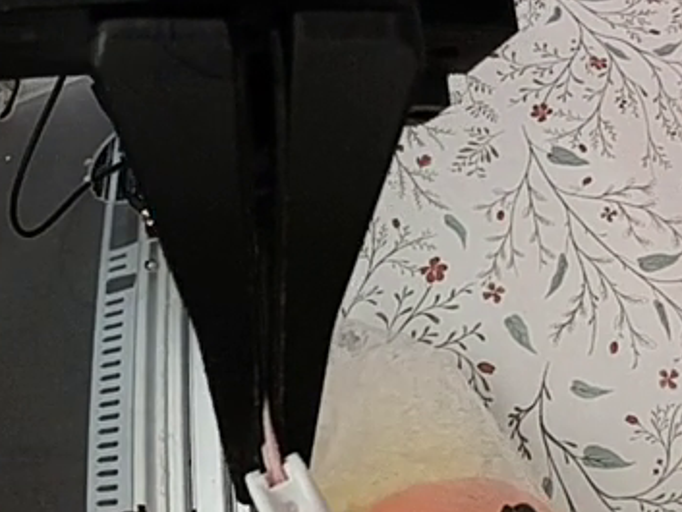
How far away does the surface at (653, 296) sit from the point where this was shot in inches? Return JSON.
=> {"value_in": 16.0}
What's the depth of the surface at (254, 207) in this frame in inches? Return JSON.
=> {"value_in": 3.6}
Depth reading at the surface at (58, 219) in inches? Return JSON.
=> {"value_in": 23.1}
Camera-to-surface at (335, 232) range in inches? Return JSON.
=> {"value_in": 3.6}
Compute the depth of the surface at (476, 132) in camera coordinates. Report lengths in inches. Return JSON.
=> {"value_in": 20.2}
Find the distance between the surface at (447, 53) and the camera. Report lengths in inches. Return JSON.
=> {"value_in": 4.8}
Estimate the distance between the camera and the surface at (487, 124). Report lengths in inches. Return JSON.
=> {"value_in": 20.2}
